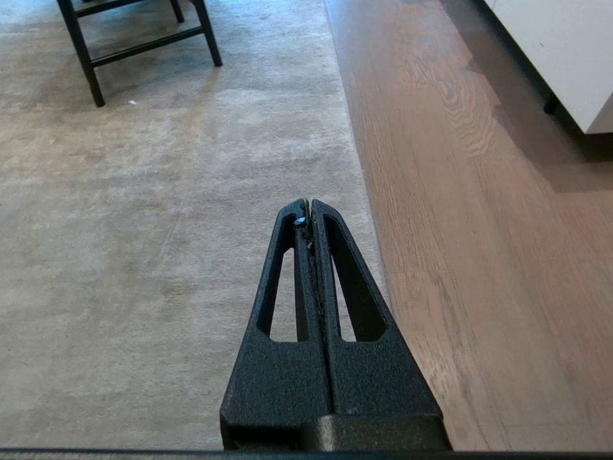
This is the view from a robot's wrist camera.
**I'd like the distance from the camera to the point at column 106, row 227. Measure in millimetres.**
934 millimeters

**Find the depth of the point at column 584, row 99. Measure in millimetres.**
955 millimeters

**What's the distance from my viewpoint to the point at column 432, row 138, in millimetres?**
1125 millimeters

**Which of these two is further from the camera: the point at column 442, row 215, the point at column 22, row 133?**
the point at column 22, row 133

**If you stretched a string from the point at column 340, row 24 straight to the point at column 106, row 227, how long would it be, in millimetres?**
1105 millimeters

